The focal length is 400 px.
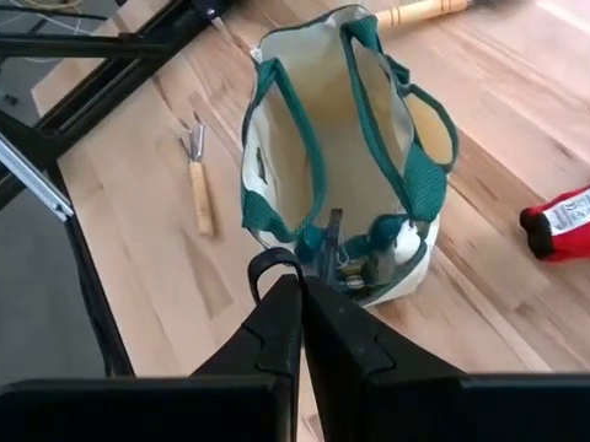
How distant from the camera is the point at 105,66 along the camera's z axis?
0.567 m

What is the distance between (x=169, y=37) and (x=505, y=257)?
49.0 cm

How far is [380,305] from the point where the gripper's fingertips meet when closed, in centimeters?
25.5

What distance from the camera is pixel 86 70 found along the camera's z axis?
1.983 feet

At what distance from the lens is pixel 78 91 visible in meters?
0.574

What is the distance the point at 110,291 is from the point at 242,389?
477 millimetres

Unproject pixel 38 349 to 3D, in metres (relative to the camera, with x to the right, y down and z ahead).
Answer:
(-1.036, 0.519, 1.531)

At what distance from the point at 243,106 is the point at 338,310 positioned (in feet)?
1.417

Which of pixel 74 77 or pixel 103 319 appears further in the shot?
pixel 74 77

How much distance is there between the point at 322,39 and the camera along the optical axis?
28.6 centimetres

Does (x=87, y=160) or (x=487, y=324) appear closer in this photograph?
(x=487, y=324)

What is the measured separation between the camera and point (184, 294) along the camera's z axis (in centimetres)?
41.9

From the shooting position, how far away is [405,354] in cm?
6.4

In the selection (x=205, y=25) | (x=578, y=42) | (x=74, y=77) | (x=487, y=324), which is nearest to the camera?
(x=487, y=324)

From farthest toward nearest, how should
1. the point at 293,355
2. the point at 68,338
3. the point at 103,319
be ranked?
the point at 68,338 → the point at 103,319 → the point at 293,355

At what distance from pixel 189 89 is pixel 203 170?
130mm

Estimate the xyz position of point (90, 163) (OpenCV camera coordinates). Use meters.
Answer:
(-0.288, -0.080, 0.540)

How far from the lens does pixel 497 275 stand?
0.327m

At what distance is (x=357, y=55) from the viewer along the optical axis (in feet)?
0.906

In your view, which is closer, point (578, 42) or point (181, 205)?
point (578, 42)

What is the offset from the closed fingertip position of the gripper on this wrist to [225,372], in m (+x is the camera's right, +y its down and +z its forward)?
(-0.014, 0.003, -0.053)

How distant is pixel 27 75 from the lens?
2183 mm

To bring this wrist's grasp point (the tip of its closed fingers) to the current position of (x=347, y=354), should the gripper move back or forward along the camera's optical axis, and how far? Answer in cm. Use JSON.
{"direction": "back", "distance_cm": 4.3}

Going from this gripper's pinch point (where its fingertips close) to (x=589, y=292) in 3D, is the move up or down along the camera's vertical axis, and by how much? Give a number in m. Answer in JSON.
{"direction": "down", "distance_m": 0.034}

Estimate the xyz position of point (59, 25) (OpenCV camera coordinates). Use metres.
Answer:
(-1.380, -1.149, 2.232)

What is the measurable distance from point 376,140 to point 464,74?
21.0 cm

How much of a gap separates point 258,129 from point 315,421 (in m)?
0.244
